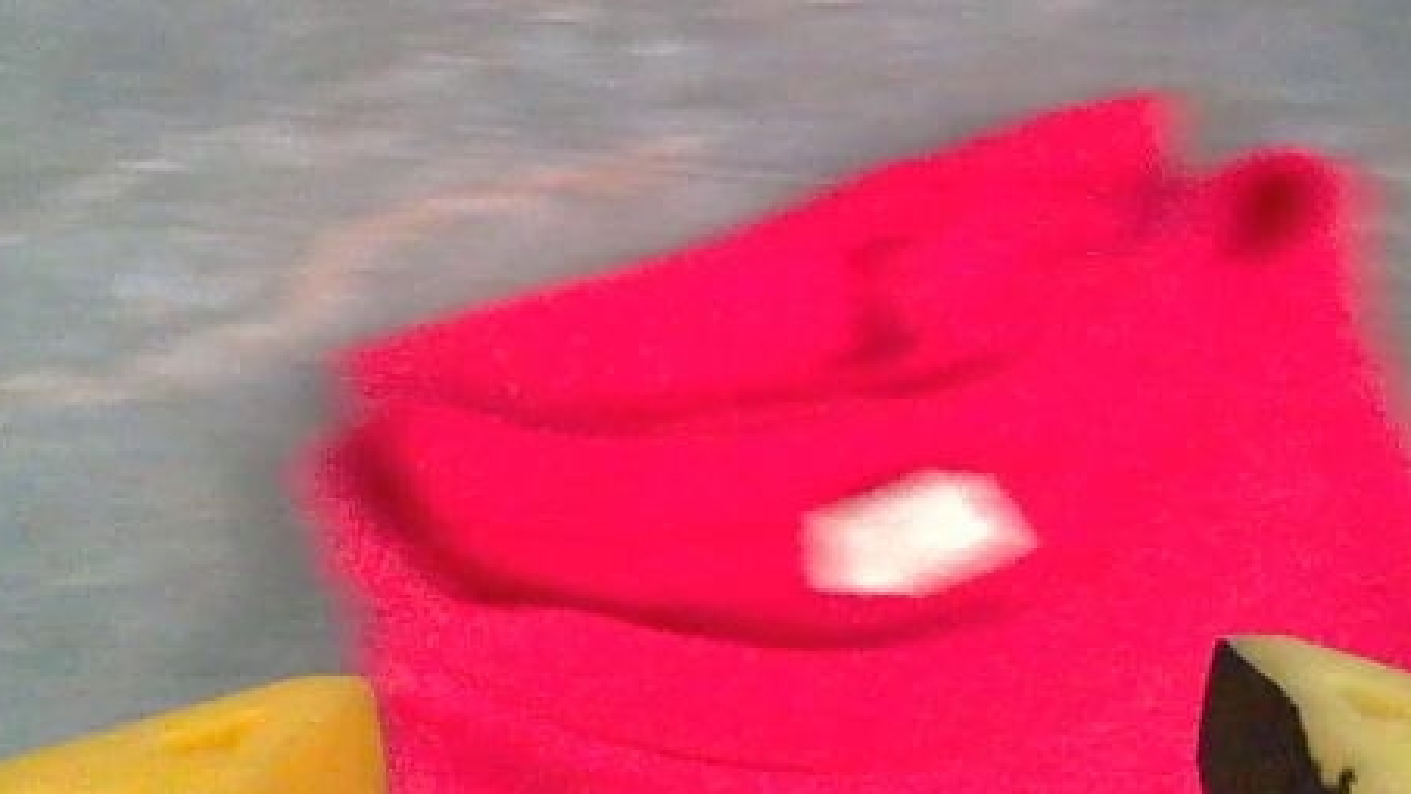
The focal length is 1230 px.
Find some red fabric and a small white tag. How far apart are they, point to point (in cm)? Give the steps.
Red fabric: pixel (686, 776), depth ≈ 22.2 cm
Small white tag: pixel (929, 530), depth ≈ 23.9 cm
Offset in the image plane ≈ 6.2 cm
Depth offset = 23.9 - 22.2 = 1.7 cm
Straight-line distance = √(offset in the image plane² + depth offset²) = √(6.2² + 1.7²) = 6.4 cm
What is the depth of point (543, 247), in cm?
25.6
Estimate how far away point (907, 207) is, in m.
0.262
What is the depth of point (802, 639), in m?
0.232
